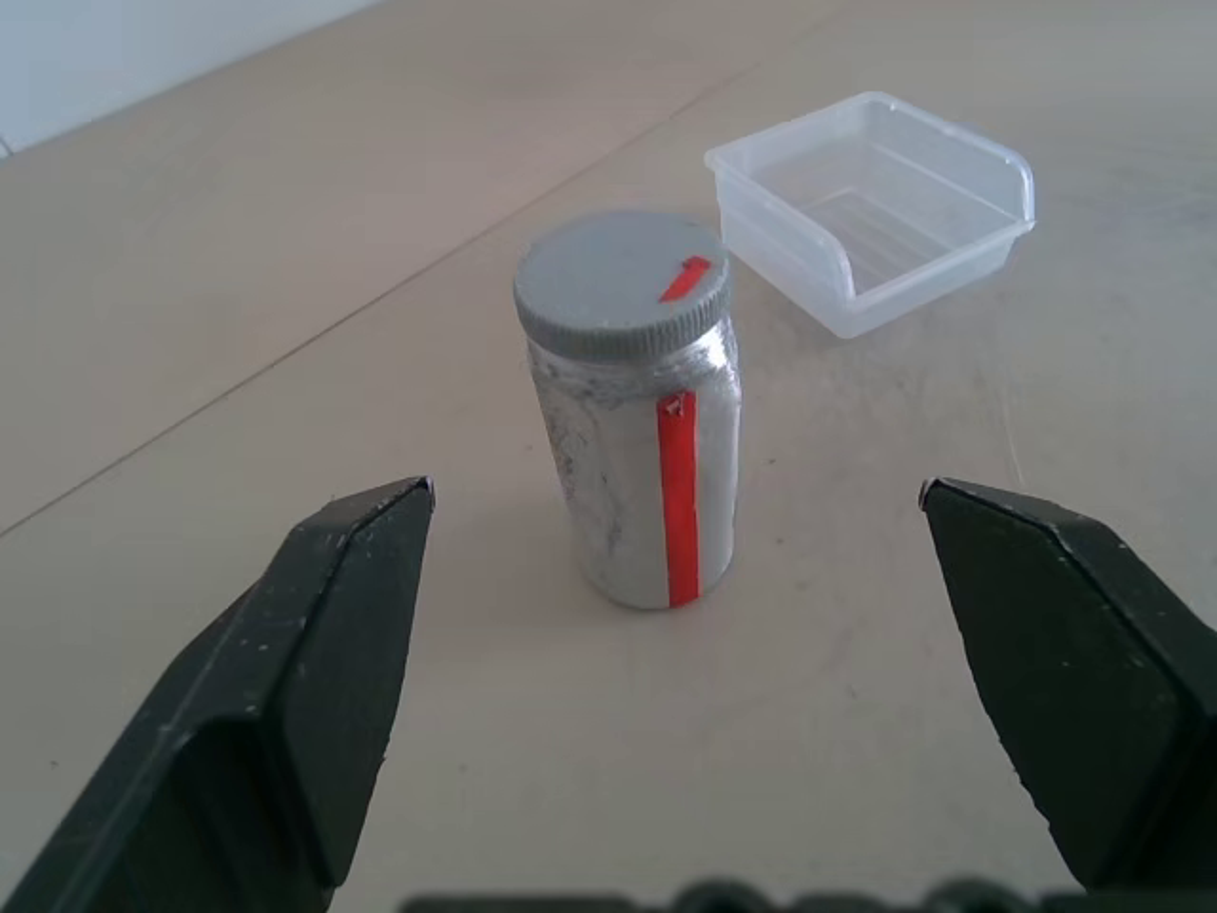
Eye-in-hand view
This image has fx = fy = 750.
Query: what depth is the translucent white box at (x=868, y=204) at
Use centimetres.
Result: Roughly 38.2 centimetres.
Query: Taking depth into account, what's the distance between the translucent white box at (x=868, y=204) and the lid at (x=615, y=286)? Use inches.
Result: Roughly 10.6 inches.
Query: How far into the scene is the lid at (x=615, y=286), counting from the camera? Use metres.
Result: Roughly 0.166 metres.
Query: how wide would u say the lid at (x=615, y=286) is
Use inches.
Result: Roughly 1.9 inches.
